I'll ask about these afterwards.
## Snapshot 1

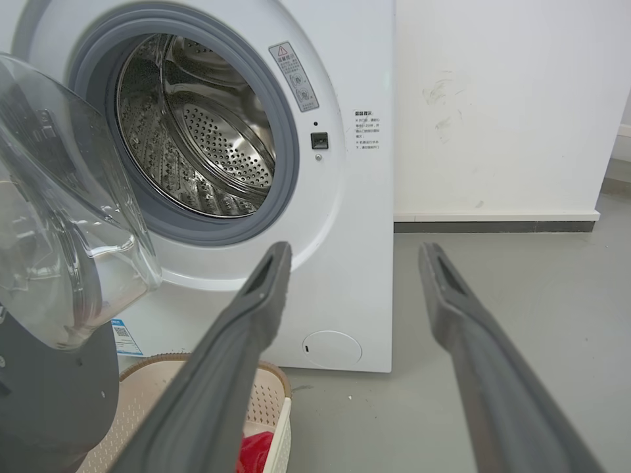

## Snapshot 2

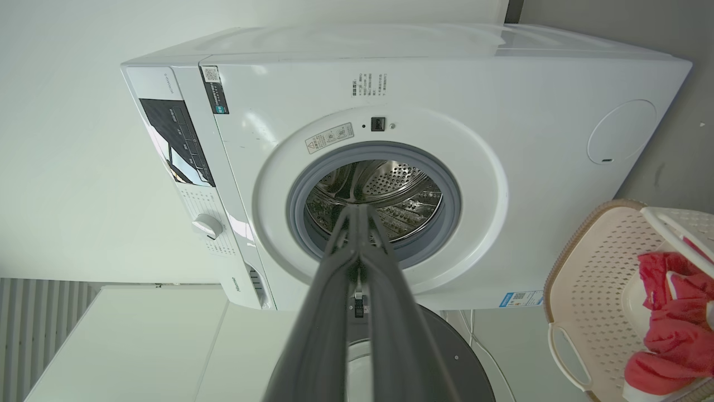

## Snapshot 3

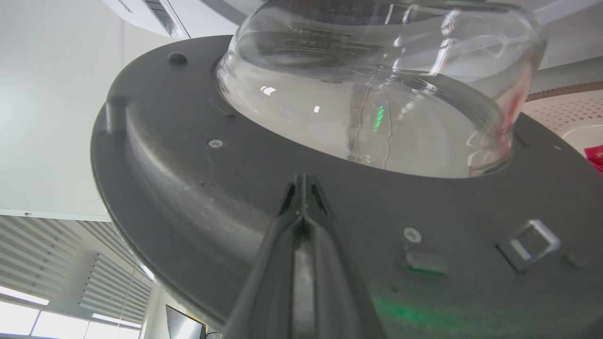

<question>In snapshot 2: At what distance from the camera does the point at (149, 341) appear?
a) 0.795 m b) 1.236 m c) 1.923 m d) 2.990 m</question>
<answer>b) 1.236 m</answer>
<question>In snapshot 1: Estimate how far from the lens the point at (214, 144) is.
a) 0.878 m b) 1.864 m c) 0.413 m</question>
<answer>a) 0.878 m</answer>
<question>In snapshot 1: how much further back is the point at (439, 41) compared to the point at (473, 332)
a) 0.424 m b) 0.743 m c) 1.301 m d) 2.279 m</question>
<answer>b) 0.743 m</answer>
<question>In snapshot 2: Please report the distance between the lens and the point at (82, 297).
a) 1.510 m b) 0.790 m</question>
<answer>a) 1.510 m</answer>
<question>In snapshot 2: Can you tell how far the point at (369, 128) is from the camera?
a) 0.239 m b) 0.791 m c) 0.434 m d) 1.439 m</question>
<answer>c) 0.434 m</answer>
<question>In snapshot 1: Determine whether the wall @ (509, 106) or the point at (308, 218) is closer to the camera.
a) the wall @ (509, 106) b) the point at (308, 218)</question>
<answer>b) the point at (308, 218)</answer>
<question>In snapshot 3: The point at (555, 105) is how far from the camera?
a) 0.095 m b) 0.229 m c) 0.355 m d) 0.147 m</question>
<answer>c) 0.355 m</answer>
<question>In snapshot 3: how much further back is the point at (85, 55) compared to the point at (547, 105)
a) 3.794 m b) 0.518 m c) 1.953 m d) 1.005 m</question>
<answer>b) 0.518 m</answer>
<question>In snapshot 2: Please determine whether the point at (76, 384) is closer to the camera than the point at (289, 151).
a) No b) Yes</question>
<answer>a) No</answer>
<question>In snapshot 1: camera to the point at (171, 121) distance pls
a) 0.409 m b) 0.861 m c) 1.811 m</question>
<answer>b) 0.861 m</answer>
